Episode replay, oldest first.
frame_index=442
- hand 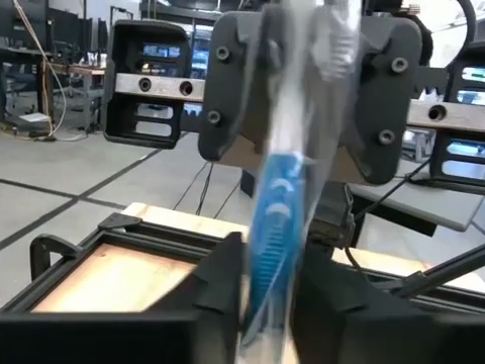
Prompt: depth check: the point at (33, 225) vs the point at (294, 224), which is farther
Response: point at (33, 225)

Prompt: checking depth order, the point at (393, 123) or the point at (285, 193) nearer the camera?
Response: point at (285, 193)

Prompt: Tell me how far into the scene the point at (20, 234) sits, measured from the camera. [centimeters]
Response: 190.5

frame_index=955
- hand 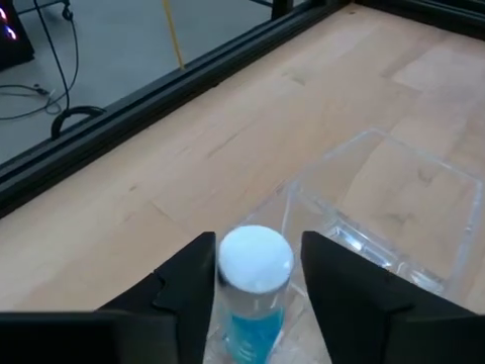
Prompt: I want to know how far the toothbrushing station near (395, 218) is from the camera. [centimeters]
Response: 22.4

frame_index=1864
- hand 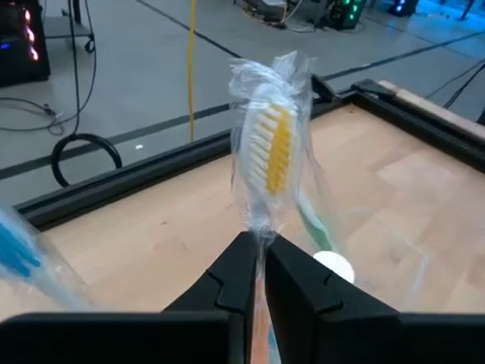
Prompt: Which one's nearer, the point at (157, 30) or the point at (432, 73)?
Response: point at (157, 30)

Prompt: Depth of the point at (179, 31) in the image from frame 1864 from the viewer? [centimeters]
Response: 313.6

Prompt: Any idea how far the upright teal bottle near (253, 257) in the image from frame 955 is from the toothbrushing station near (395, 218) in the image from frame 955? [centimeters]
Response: 16.5

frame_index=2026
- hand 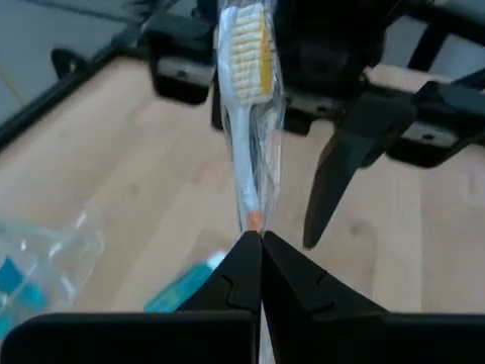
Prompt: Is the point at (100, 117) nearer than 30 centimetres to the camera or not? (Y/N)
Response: N

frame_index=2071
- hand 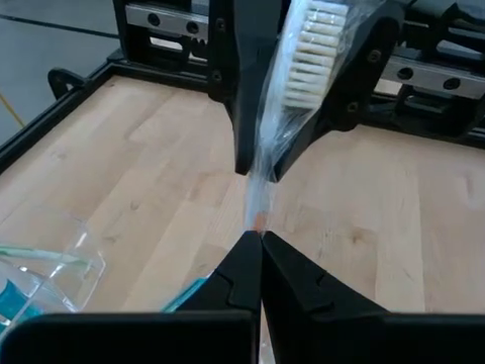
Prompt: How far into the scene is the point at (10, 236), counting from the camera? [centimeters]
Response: 35.8

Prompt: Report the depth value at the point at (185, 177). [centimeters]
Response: 42.8

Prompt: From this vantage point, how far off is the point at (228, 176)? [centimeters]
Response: 43.2

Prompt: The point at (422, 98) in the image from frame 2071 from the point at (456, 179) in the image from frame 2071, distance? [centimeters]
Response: 34.2

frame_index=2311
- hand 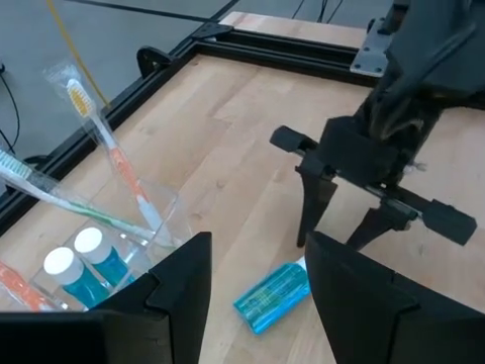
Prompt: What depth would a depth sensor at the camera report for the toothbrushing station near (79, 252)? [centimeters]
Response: 23.9

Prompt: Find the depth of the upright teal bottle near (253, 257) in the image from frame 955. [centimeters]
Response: 9.2

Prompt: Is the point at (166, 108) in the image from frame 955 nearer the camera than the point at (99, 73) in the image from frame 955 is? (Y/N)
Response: Y

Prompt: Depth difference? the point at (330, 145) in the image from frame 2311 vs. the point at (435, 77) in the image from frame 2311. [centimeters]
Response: 6.2

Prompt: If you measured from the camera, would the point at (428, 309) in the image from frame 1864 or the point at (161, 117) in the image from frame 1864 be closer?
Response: point at (428, 309) in the image from frame 1864

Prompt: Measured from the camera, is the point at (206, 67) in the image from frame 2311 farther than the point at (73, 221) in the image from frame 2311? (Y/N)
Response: Y

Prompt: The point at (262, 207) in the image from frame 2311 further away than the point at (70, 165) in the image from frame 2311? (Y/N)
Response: N

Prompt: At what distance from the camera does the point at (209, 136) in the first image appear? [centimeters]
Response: 12.4

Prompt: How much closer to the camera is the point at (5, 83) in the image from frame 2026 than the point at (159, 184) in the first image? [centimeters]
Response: 110.0

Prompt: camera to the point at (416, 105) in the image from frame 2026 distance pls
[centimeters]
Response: 16.9

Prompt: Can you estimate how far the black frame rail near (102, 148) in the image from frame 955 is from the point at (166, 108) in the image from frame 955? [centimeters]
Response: 6.8

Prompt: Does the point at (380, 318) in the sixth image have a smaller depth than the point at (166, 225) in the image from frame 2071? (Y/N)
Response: Y

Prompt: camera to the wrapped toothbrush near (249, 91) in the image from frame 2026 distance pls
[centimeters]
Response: 12.7

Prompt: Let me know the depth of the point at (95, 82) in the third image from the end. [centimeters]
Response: 53.1

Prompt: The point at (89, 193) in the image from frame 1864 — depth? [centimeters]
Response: 26.8

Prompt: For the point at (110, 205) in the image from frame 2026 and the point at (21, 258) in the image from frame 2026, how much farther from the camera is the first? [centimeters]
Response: 11.9

